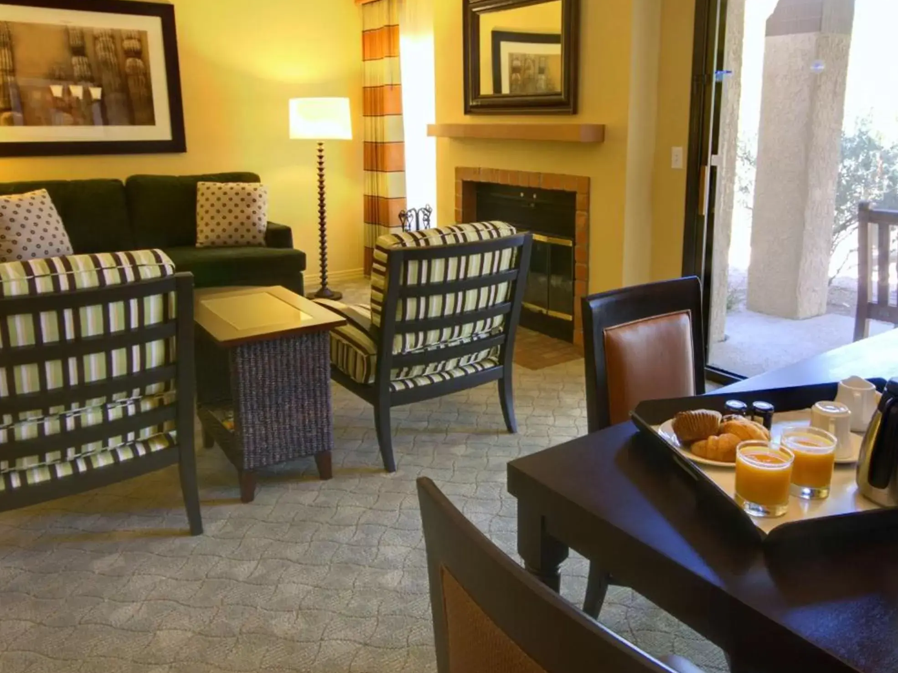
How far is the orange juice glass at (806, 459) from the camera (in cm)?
98.8
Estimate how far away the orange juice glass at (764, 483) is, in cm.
94.6
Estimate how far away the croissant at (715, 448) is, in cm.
108.8
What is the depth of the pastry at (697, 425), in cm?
115.3
